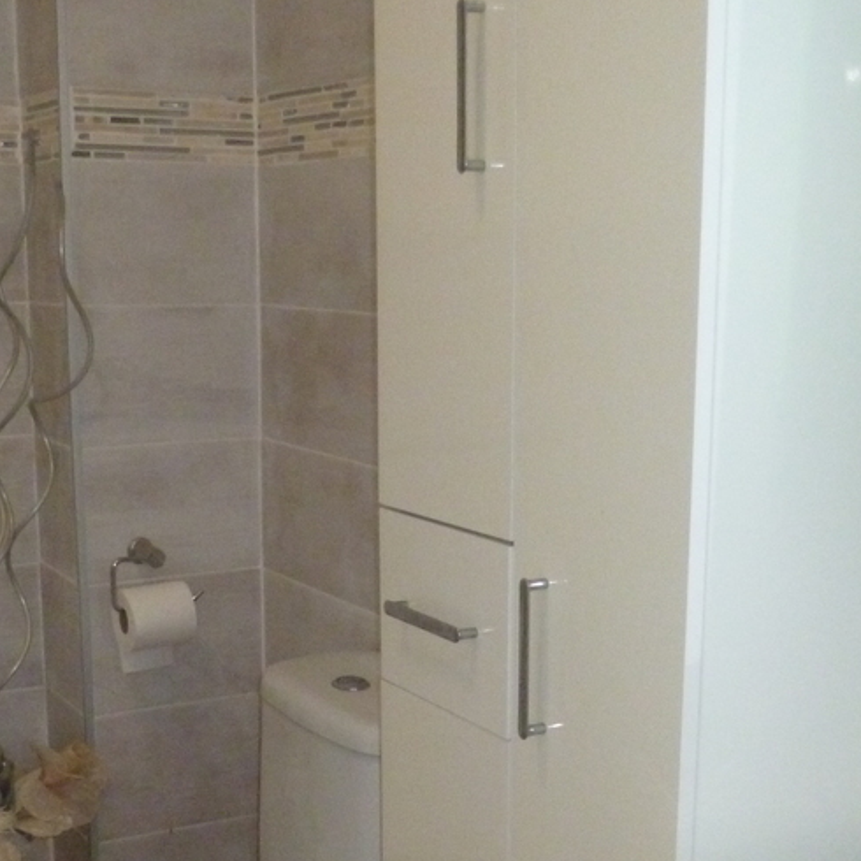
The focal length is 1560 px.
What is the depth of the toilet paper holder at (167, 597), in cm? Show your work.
Edge pixels: (145, 537), (145, 640)
Actual size ≈ 15.4 cm
Size in the image = 640 - 537 = 103 px
Depth = focal length · actual size / size in the image = 1560 · 15.4 / 103 = 233.2 cm
